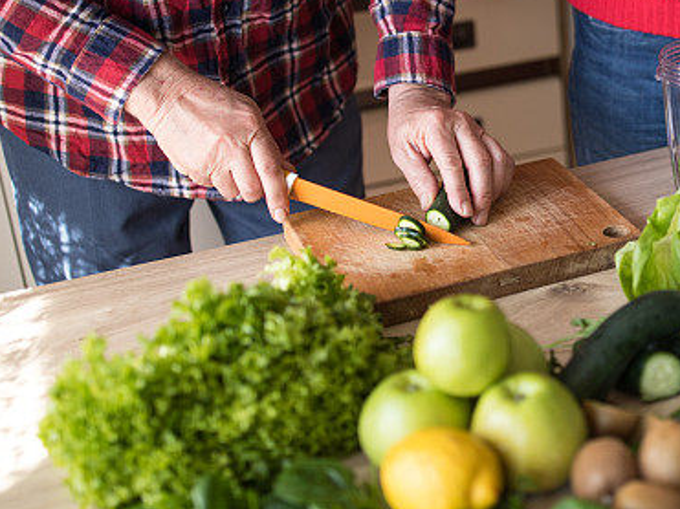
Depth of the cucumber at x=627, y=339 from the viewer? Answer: I'd say 1.409 m.
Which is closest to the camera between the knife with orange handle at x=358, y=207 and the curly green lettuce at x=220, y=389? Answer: I'd say the curly green lettuce.
